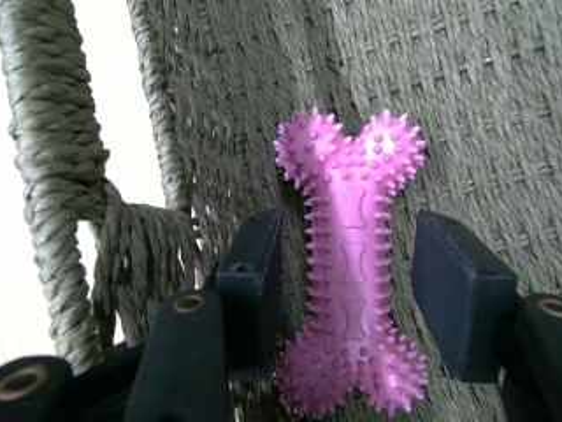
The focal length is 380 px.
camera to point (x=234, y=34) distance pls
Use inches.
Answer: 7.3 inches
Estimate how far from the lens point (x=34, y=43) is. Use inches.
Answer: 2.9 inches
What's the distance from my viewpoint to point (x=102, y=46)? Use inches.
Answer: 8.4 inches
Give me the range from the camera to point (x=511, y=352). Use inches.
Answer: 2.5 inches
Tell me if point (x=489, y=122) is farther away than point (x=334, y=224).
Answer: yes
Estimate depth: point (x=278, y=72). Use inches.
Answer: 7.0 inches
